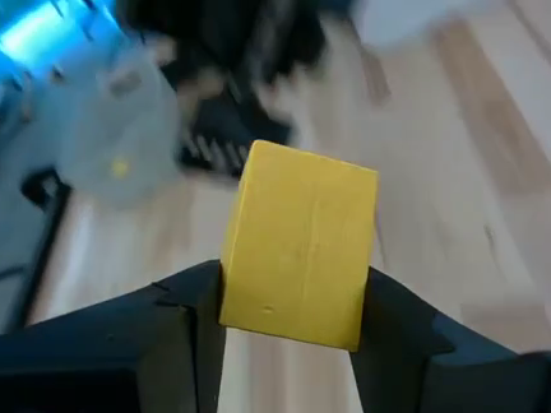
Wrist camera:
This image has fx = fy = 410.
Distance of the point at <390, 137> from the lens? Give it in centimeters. Roughly 41.2cm
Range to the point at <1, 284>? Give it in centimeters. Roughly 222.8cm
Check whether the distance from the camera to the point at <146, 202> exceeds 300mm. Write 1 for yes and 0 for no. 1
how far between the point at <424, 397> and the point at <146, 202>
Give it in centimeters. Roughly 51.4cm
